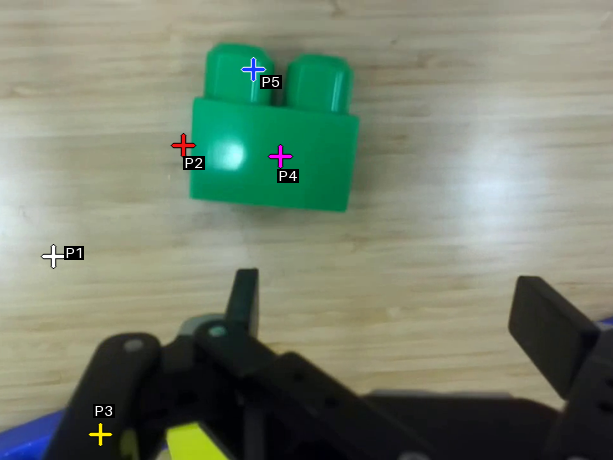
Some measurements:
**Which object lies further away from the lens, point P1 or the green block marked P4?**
point P1

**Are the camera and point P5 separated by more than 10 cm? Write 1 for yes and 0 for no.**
1

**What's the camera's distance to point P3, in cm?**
8.1

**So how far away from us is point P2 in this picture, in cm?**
20.8

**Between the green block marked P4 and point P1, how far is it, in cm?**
12.3

